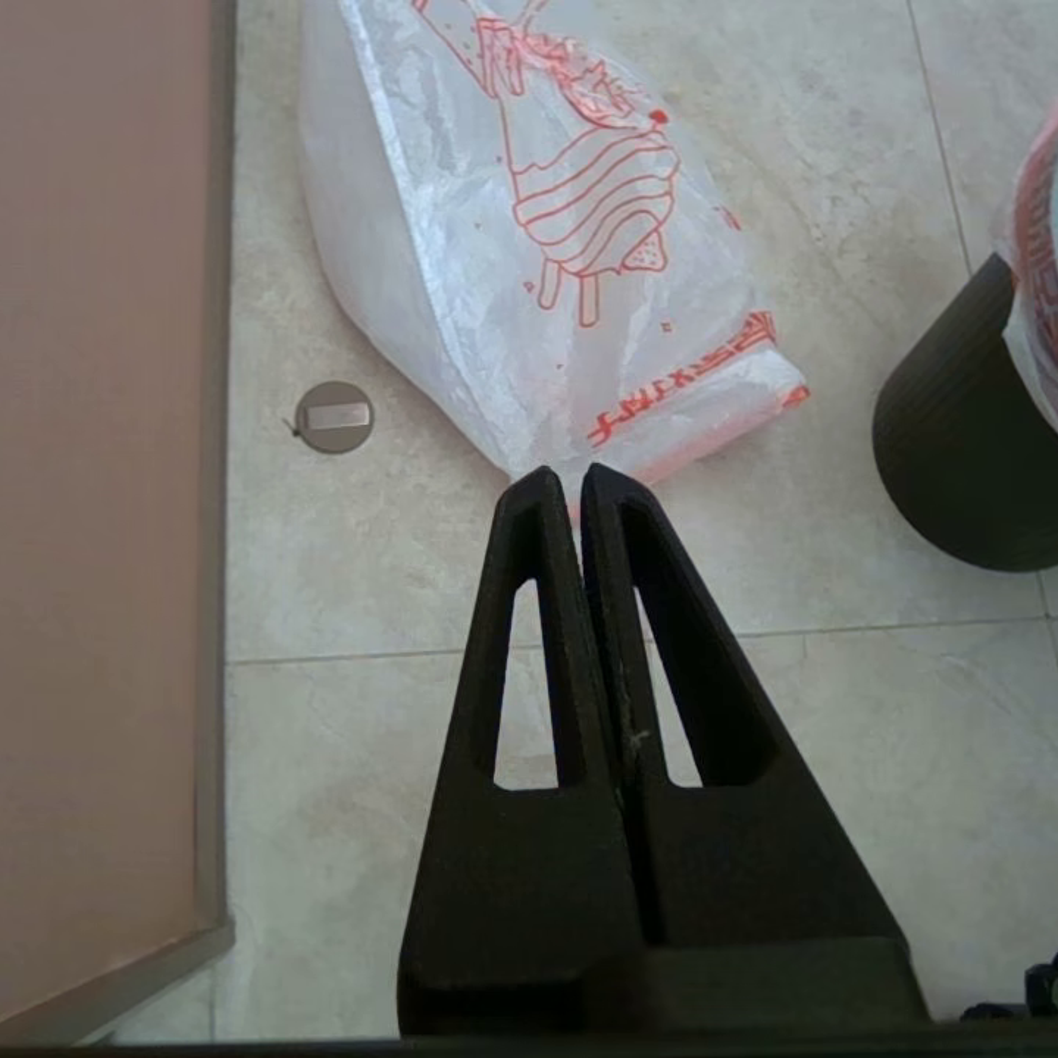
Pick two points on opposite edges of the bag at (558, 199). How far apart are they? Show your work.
True span: about 27.7 cm
Edge pixels: (351, 316), (679, 132)
Apparent span = sqrt((679 - 351)^2 + (316 - 132)^2) = 376 px
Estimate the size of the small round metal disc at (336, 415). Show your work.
True span: about 5.8 cm
Edge pixels: (308, 444), (361, 391)
Apparent span = sqrt((361 - 308)^2 + (444 - 391)^2) = 75 px
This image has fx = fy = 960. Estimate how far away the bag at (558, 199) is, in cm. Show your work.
Depth = focal length * true span / apparent span = 960 * 27.7 / 376 = 70.7 cm
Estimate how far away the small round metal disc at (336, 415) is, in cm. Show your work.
Depth = focal length * true span / apparent span = 960 * 5.8 / 75 = 74.2 cm
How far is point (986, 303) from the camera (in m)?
0.543
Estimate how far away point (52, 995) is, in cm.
41.0
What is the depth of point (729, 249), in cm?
67.5
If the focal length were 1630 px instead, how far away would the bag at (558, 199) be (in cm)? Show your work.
Depth = focal length * true span / apparent span = 1630 * 27.7 / 376 = 120.1 cm
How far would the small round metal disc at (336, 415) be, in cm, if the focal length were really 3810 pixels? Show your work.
Depth = focal length * true span / apparent span = 3810 * 5.8 / 75 = 294.6 cm
